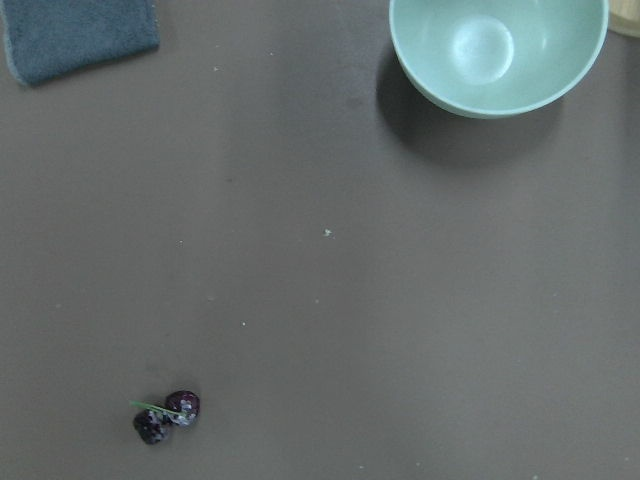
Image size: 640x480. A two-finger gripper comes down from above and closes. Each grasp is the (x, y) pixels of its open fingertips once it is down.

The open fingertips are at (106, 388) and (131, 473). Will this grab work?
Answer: No

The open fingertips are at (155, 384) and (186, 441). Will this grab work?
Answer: Yes

